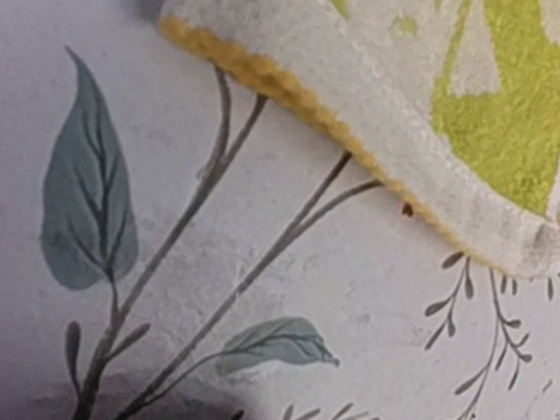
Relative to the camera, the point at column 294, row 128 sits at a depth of 9.5 cm.
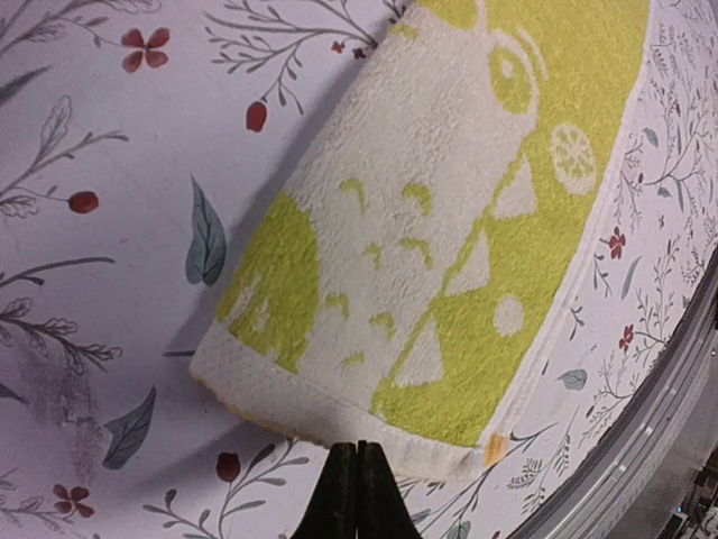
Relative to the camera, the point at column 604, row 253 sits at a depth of 16.2 cm.
